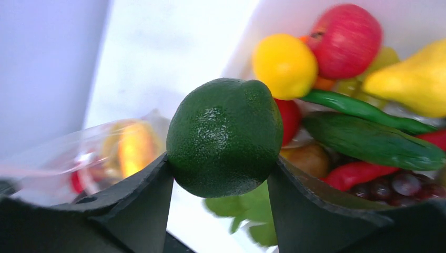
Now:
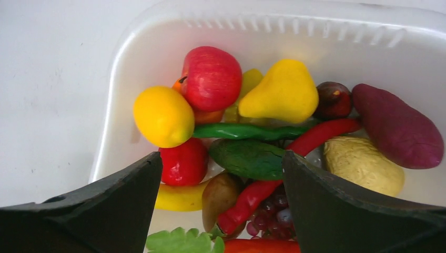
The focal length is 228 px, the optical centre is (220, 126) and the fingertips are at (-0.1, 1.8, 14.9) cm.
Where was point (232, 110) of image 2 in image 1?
[347, 84]
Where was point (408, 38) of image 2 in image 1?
out of view
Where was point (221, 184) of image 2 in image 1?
[314, 154]
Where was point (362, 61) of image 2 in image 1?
out of view
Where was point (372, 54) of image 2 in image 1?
out of view
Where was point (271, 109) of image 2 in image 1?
[411, 92]
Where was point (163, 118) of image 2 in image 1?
[289, 67]
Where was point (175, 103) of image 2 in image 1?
[306, 56]
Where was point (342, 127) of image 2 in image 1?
out of view
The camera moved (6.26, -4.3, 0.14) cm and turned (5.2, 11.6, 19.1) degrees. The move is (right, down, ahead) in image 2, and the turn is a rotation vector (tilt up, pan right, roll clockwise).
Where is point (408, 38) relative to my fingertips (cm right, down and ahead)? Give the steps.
In image 1: out of view, so can't triangulate
Estimated depth ≈ 15.9 cm
Right of the camera ≈ 13.4 cm
Down from the camera ≈ -6.2 cm
From the fingertips = (right, down, depth) - fingertips = (13.4, -6.2, 15.9) - (-0.1, 1.8, 14.9) = (13.5, -8.0, 1.0) cm
Between the fingers? no
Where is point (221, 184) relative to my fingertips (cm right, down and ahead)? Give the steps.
In image 1: (314, 154)
Lens distortion: small
Without the rotation = (314, 154) rotated by (-5.2, -11.6, -19.1) degrees = (272, 149)
Parallax in x = 272 - 221 = 51 px
Pixels from centre = 272 - 220 = 52 px
Depth = (focal length * move right - pixels from centre * move ahead) / parallax = (228 * 6.26 - 52 * 0.14) / 51 = (1427.28 - 7.28) / 51 = 1420 / 51 = 27.8 cm
Right of the camera = (x - centre x) * depth / focal length = (221 - 220) * 27.8 / 228 = 0.1 cm
Down from the camera = (y - centre y) * depth / focal length = (184 - 126) * 27.8 / 228 = 7.1 cm
From the fingertips = (right, down, depth) - fingertips = (0.1, 7.1, 27.8) - (-0.1, 1.8, 14.9) = (0.2, 5.3, 12.9) cm
Between the fingers? no
